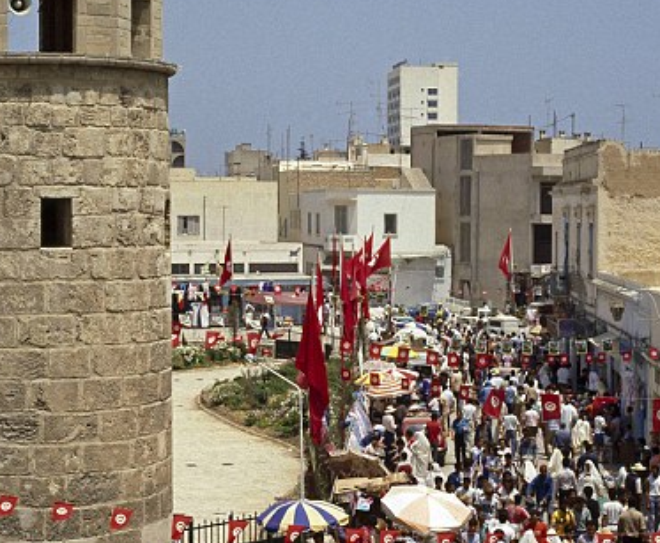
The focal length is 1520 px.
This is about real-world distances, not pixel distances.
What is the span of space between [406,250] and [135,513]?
50016mm

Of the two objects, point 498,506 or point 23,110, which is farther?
point 498,506

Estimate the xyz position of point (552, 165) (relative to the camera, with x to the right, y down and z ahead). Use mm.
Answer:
(9612, -4584, 65891)

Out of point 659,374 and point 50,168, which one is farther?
point 659,374

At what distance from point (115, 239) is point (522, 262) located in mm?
52214

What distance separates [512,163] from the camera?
67.9 m

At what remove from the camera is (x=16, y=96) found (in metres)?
16.2

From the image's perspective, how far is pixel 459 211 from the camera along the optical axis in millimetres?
73010

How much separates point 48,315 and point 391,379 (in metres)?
14.7

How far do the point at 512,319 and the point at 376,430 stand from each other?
20.0m

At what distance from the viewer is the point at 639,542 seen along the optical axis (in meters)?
19.3

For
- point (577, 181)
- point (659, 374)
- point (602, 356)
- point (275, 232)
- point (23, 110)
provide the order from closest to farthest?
point (23, 110), point (659, 374), point (602, 356), point (577, 181), point (275, 232)

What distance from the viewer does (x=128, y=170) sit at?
16804mm

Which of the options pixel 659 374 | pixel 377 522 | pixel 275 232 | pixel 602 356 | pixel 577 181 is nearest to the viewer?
pixel 377 522

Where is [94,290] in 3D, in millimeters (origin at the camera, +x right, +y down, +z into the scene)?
(-2586, 214, 16652)

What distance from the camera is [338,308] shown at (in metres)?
49.2

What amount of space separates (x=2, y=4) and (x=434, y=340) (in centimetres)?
2752

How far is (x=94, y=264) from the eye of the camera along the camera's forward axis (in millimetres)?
16629

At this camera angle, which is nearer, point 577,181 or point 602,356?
point 602,356

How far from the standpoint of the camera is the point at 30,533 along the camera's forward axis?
653 inches

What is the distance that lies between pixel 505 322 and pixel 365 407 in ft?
62.3

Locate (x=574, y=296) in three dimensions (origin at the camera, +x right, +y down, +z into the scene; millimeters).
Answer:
(6886, 695, 43217)

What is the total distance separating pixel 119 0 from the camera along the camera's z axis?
1659cm
